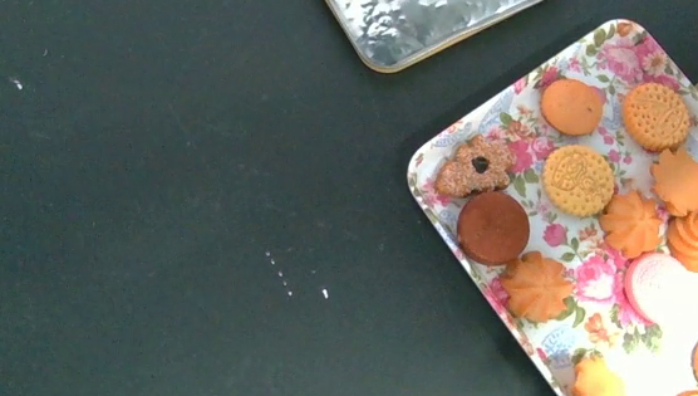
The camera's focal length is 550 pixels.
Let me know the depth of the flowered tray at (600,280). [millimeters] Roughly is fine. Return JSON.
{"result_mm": 336}
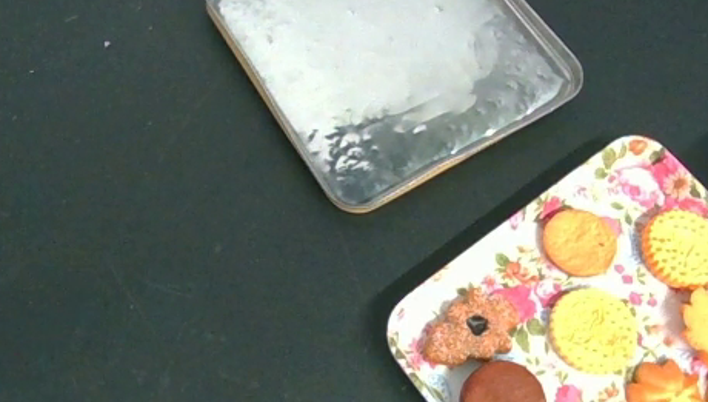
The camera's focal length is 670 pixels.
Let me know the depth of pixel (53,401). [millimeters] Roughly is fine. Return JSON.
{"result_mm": 328}
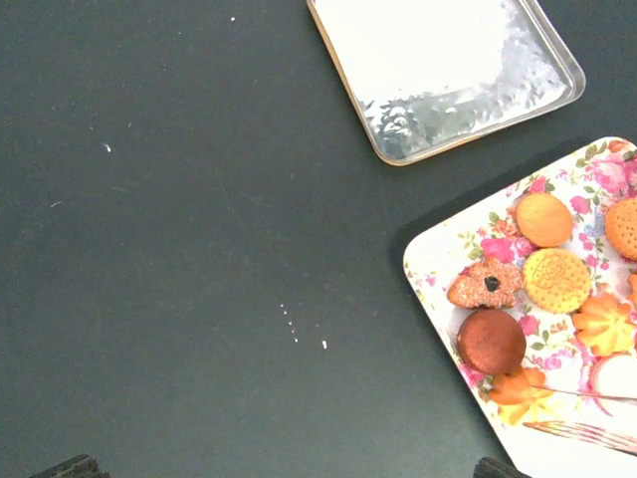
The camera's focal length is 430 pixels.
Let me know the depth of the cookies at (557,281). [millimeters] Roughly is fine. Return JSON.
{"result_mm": 325}
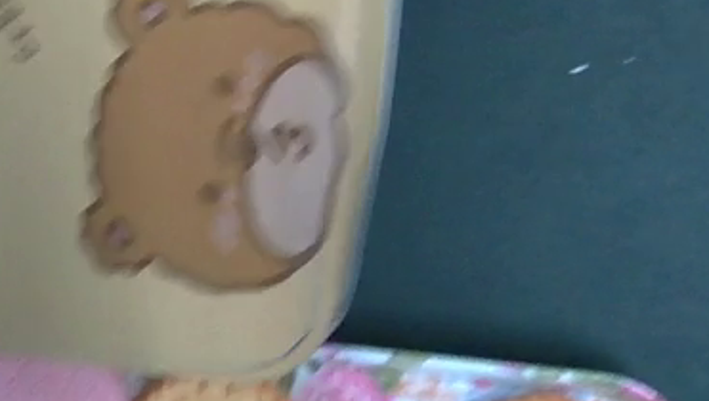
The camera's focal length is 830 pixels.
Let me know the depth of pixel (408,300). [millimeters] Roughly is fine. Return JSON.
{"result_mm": 226}
